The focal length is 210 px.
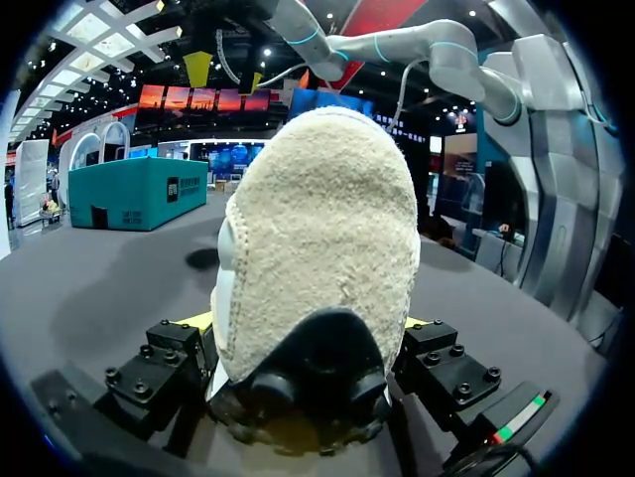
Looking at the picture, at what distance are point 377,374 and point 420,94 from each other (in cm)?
671.5

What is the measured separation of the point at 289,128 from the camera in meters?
0.061

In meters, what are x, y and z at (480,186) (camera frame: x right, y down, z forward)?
(1.825, -0.555, 1.666)

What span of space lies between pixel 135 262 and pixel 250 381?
0.813ft

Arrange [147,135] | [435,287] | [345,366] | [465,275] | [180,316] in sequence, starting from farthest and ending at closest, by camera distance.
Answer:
[147,135]
[465,275]
[435,287]
[180,316]
[345,366]

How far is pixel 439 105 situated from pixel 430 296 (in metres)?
6.017

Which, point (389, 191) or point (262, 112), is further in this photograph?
point (262, 112)

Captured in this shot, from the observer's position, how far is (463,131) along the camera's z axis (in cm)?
290.4

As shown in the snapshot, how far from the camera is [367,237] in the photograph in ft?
0.191

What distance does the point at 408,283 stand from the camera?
61mm

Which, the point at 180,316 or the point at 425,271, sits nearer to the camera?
the point at 180,316

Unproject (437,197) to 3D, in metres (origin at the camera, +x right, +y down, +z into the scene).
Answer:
(2.747, -0.887, 3.944)

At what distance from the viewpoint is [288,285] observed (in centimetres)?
5.6

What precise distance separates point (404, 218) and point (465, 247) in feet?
8.488

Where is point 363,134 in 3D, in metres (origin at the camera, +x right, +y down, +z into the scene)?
(0.017, -0.033, 0.060)

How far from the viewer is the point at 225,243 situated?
6.2cm

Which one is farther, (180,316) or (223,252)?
(180,316)

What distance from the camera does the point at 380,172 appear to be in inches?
2.36

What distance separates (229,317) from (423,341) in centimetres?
6.9

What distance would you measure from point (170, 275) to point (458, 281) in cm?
35.6

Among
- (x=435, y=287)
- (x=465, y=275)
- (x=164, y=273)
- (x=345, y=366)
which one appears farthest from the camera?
(x=465, y=275)

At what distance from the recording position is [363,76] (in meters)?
4.471

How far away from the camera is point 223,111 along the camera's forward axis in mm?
4992
